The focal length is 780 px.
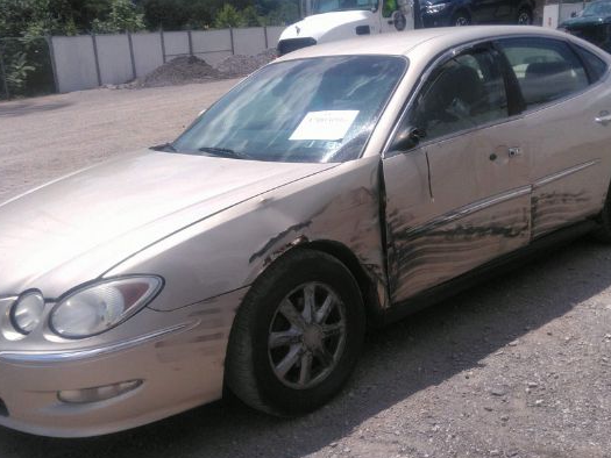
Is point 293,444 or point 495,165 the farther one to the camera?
point 495,165

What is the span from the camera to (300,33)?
55.3 ft

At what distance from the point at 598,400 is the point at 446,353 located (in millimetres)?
835

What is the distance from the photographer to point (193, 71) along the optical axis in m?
32.3

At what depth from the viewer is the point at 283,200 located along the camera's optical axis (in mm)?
3446

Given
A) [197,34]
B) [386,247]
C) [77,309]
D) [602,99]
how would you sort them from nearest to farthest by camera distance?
[77,309]
[386,247]
[602,99]
[197,34]

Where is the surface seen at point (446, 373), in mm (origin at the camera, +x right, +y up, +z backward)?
(695, -716, -3844)

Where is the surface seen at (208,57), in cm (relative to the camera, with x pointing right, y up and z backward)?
(-479, 851, -3928)

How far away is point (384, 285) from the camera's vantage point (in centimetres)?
382

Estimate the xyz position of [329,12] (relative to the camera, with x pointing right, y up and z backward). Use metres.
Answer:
(0.55, 4.84, -17.68)

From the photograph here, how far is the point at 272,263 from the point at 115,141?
10081mm

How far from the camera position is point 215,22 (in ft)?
182

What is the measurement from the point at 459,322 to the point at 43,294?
2390 millimetres

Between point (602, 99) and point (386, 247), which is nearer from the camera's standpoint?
point (386, 247)

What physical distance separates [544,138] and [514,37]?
0.66 metres

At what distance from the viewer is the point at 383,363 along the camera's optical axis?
4015 mm

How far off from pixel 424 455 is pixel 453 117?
6.17 ft

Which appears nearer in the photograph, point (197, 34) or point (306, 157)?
point (306, 157)

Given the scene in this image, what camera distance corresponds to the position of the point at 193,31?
1536 inches

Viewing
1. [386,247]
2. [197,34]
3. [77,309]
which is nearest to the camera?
[77,309]

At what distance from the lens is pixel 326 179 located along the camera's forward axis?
362 cm

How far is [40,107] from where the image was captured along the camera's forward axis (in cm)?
2414

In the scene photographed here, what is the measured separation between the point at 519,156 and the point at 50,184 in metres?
2.63
